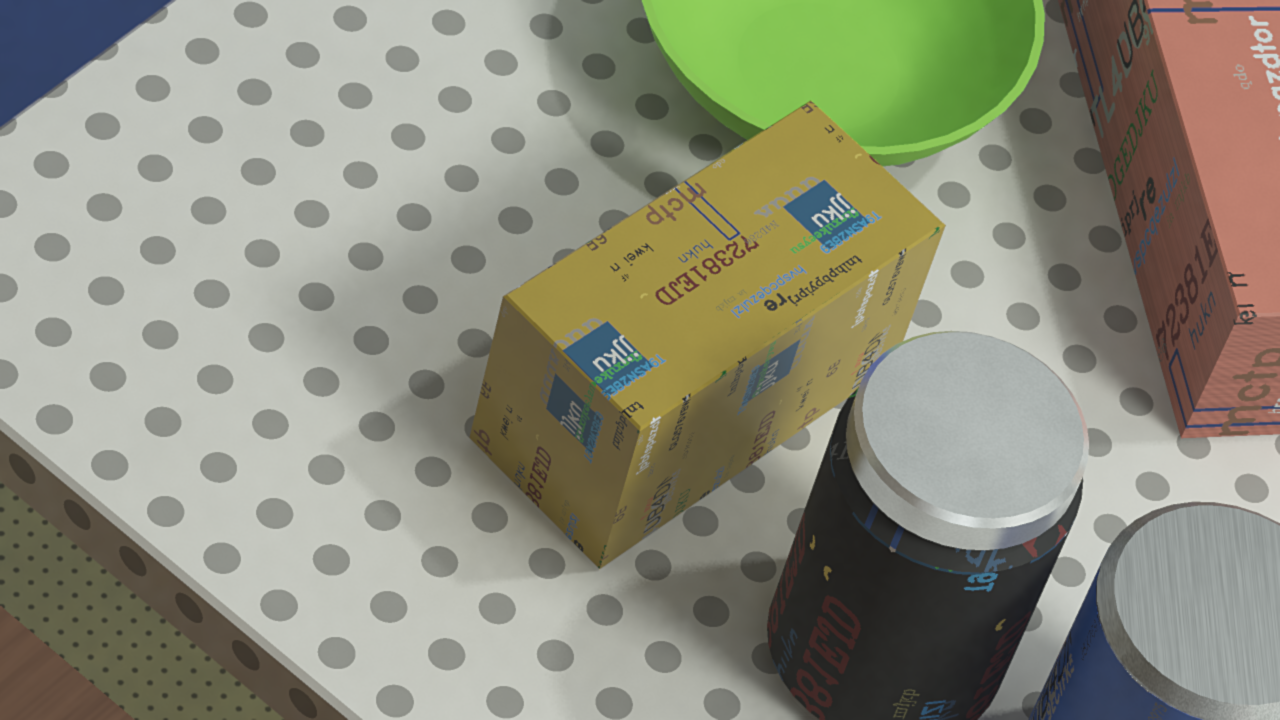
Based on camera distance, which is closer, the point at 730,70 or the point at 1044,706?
the point at 1044,706

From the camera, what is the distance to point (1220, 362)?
52.01 inches

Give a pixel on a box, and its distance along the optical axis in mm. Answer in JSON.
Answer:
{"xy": [701, 331], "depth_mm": 1252}

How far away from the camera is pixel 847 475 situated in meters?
1.195

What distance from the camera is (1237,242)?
4.326 ft

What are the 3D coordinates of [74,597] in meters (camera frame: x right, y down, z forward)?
(-0.277, 0.116, 2.077)

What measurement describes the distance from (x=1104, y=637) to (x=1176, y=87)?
24.5 cm

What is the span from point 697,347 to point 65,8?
77.3 centimetres

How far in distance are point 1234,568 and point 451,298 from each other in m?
0.282

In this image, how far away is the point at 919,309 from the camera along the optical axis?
1.368 metres

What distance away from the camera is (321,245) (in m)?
1.342

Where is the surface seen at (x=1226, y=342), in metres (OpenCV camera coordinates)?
(0.181, -0.005, 1.312)

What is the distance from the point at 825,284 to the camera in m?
1.271

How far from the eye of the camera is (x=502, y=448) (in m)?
1.295

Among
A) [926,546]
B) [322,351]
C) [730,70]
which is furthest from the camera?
[730,70]

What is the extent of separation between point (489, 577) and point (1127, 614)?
0.684 ft

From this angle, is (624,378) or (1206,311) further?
(1206,311)

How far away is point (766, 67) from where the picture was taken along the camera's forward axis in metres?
1.412
